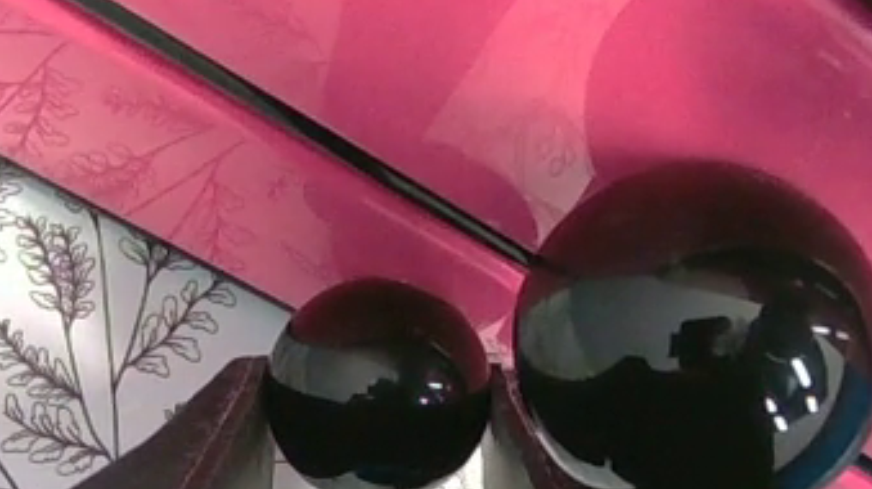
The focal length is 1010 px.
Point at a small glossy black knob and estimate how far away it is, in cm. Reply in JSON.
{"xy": [376, 374], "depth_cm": 12.7}
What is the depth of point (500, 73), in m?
0.093
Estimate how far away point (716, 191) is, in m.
0.091
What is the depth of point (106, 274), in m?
0.157
